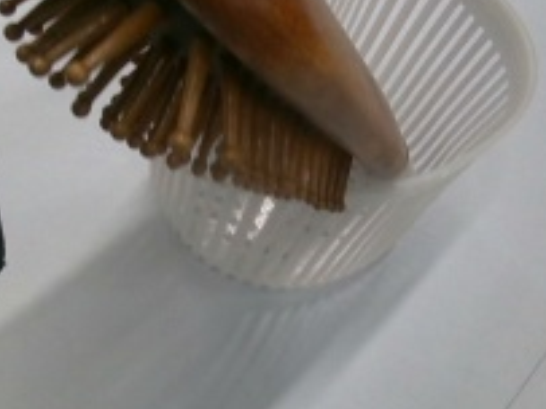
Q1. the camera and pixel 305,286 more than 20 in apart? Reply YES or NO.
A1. NO

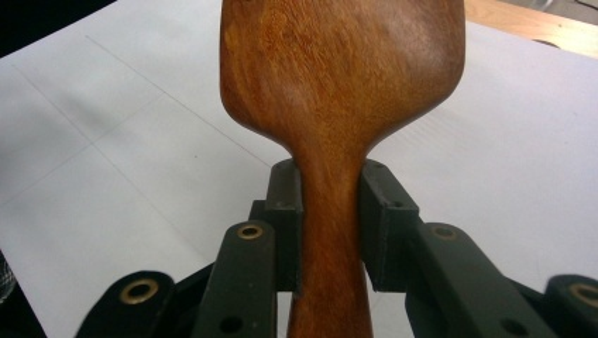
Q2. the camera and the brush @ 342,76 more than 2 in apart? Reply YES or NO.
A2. YES

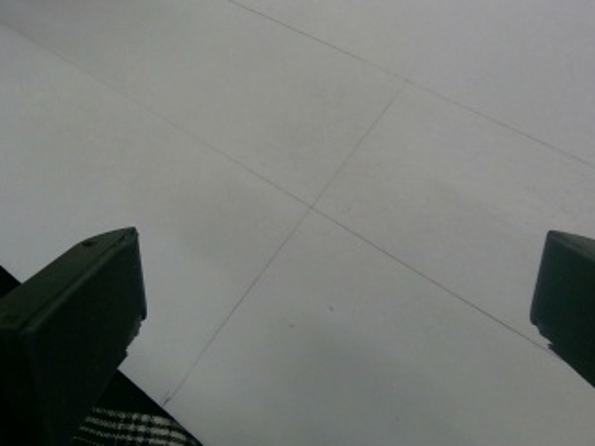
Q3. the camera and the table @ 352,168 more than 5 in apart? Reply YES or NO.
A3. YES

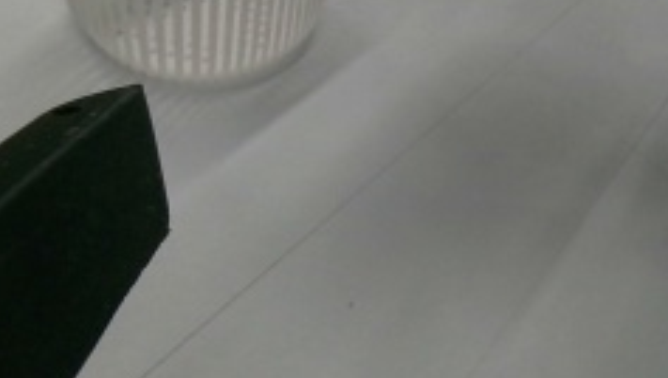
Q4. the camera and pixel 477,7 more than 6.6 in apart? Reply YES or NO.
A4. YES

